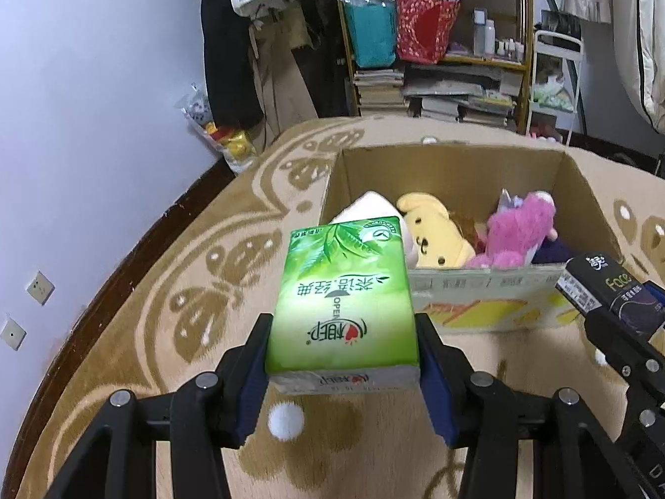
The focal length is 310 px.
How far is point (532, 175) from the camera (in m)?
0.280
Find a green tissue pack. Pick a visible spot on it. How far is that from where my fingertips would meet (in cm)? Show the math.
Where the fingertips would meet: pixel (343, 321), depth ≈ 13.1 cm
Green tissue pack: pixel (343, 333), depth ≈ 9.8 cm
Ahead = object depth - fingertip depth = 9.8 - 13.1 = -3.3 cm
Right of the fingertips ≈ 0.0 cm
Down from the fingertips ≈ -0.5 cm
Total distance = sqrt(ahead^2 + right^2 + down^2) = sqrt((-3.3)^2 + 0.0^2 + (-0.5)^2) = 3.3 cm
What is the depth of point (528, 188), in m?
0.293
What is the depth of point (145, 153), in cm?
94.7
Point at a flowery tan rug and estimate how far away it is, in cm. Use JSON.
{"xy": [366, 483], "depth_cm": 18.8}
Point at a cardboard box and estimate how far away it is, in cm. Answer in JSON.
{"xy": [465, 176], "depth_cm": 29.8}
